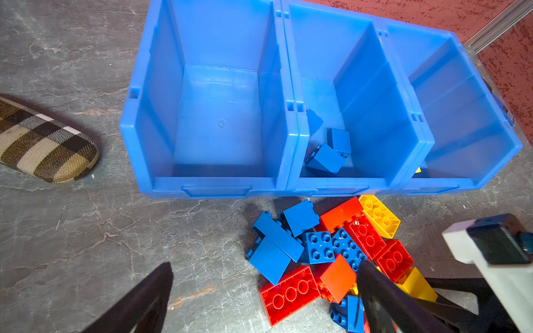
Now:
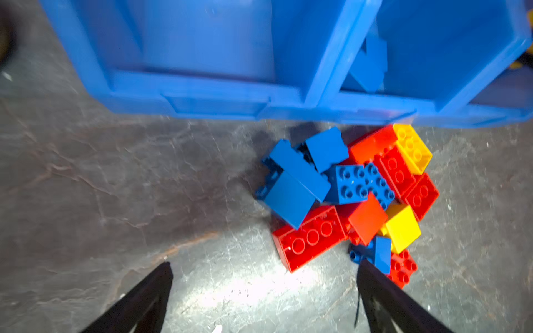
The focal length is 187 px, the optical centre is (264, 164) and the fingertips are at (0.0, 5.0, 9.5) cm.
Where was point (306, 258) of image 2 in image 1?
[285, 313]
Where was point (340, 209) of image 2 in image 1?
[313, 269]
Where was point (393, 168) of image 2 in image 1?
[364, 233]
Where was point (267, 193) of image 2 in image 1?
[252, 255]
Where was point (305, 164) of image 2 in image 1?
[282, 231]
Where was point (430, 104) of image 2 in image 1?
[381, 180]
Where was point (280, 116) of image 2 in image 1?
[263, 195]
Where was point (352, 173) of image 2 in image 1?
[320, 238]
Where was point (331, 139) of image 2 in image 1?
[303, 210]
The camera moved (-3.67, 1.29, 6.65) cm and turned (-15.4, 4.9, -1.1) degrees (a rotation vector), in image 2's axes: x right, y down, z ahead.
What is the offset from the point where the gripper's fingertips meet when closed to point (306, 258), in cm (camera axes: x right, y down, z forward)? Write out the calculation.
In image 1: (285, 313)
Lens distortion: small
Without the rotation = (285, 313) rotated by (15.4, -4.9, 1.1) degrees = (265, 244)
Parallax in x = 265 - 306 = -41 px
Pixels from centre = 265 - 264 = 1 px
Depth = (focal length × move right - pixels from centre × move ahead) / parallax = (187 × (-3.67) - 1 × 6.65) / (-41) = (-686.29 - 6.65) / (-41) = -692.94 / (-41) = 16.9 cm
Right of the camera ≈ 3.8 cm
Down from the camera ≈ 7.9 cm
From the fingertips = (right, down, depth) - fingertips = (3.8, 7.9, 16.9) - (0.0, 5.0, 9.5) = (3.8, 2.9, 7.4) cm
Between the fingers? no
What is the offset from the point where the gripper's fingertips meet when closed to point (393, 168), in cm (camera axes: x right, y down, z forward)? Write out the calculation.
In image 1: (364, 233)
Lens distortion: small
Without the rotation = (364, 233) rotated by (15.4, -4.9, 1.1) degrees = (338, 180)
Parallax in x = 338 - 393 = -55 px
Pixels from centre = 338 - 264 = 74 px
Depth = (focal length × move right - pixels from centre × move ahead) / parallax = (187 × (-3.67) - 74 × 6.65) / (-55) = (-686.29 - 492.1) / (-55) = -1178.39 / (-55) = 21.4 cm
Right of the camera = (x - centre x) × depth / focal length = (393 - 264) × 21.4 / 187 = 14.8 cm
Down from the camera = (y - centre y) × depth / focal length = (168 - 164) × 21.4 / 187 = 0.5 cm
From the fingertips = (right, down, depth) - fingertips = (14.8, 0.5, 21.4) - (0.0, 5.0, 9.5) = (14.8, -4.5, 11.9) cm
Between the fingers? no
